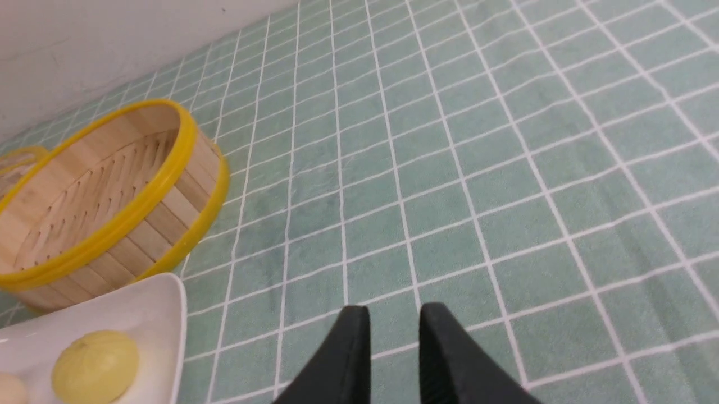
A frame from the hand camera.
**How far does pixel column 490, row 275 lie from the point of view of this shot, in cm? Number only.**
30.9

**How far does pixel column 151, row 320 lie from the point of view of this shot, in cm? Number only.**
39.0

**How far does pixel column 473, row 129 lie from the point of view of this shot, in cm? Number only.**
40.4

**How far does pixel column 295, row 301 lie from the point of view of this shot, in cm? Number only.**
35.7

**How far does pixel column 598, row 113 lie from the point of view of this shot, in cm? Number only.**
36.2

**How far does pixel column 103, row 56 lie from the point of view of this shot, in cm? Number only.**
78.6

